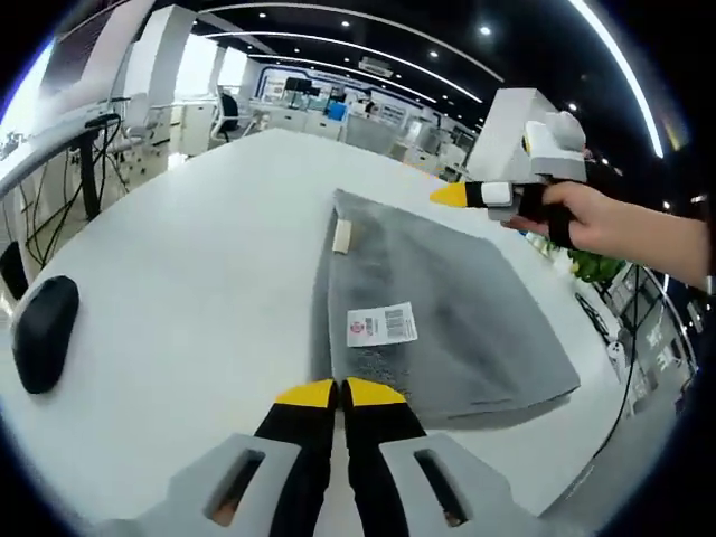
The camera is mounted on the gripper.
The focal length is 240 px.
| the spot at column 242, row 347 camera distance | 0.134 meters. |
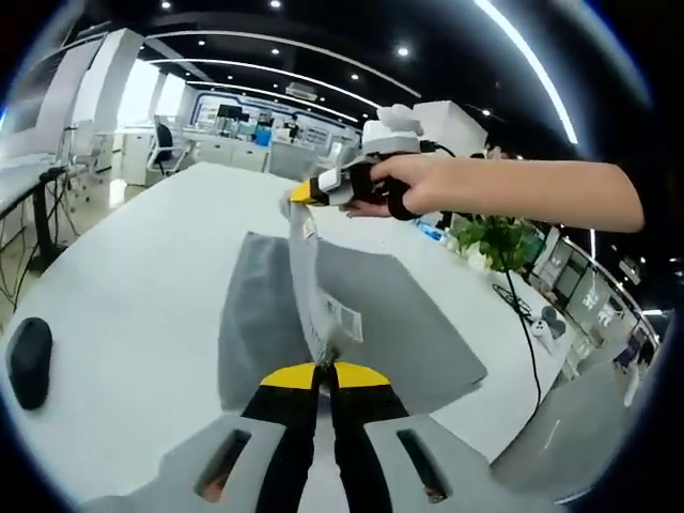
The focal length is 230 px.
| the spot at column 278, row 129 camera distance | 3.103 meters. |
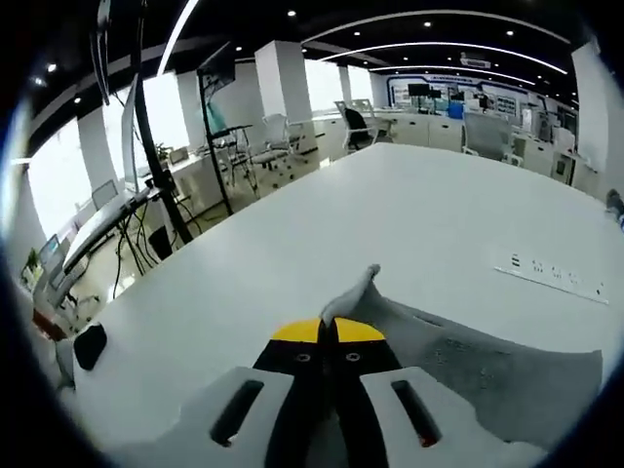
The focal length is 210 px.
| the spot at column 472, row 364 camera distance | 0.101 meters. |
